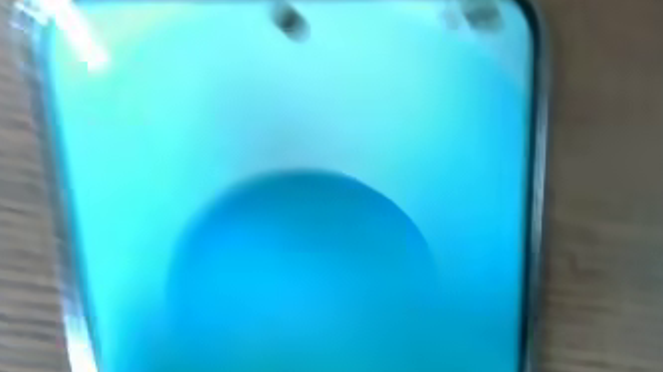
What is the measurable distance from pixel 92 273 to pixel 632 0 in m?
0.093

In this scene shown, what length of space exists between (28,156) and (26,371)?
37 millimetres

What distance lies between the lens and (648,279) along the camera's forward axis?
0.106 m

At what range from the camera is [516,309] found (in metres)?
0.102

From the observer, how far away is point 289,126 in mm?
95

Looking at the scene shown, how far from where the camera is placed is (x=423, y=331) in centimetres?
10.1

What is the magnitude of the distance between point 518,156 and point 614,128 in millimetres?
18

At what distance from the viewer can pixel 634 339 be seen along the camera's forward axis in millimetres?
109

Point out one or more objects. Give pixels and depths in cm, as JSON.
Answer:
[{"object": "phone", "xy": [297, 271], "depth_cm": 9.9}]

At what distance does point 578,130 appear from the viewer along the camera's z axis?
0.101 meters

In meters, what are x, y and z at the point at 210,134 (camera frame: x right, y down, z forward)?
(-0.017, -0.007, 0.096)

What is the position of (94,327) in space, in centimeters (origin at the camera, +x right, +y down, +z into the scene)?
(-3.7, 2.3, 10.6)

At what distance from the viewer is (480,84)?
0.306 ft

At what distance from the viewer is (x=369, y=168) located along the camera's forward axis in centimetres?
9.6

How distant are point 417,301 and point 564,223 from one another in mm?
29
